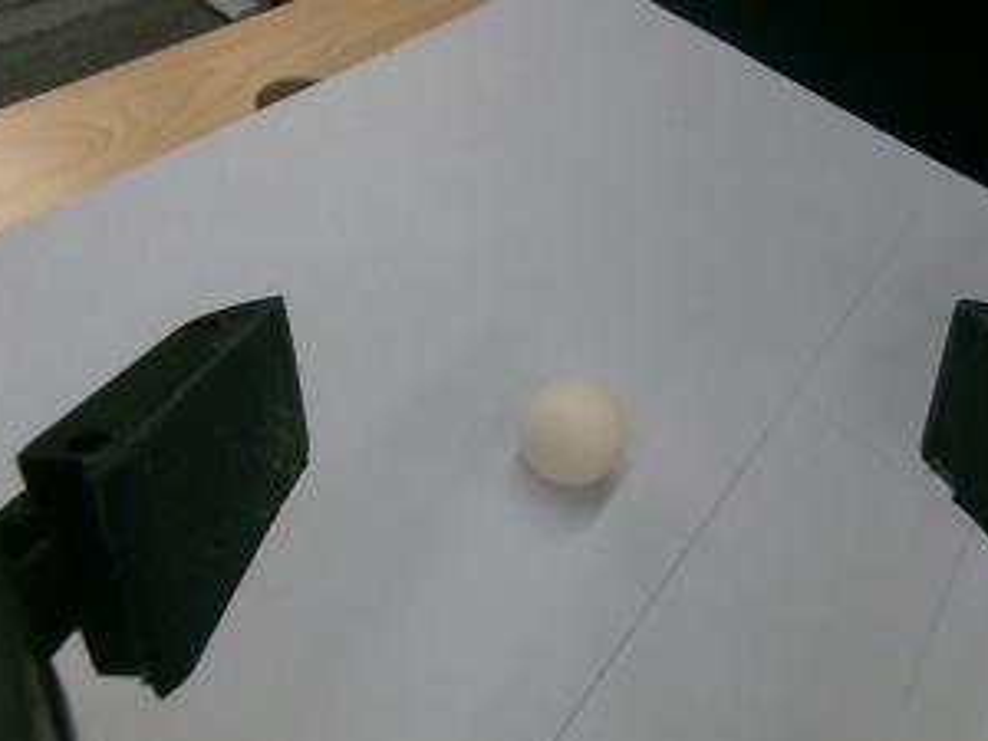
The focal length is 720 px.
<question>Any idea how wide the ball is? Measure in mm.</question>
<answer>Approximately 37 millimeters.</answer>
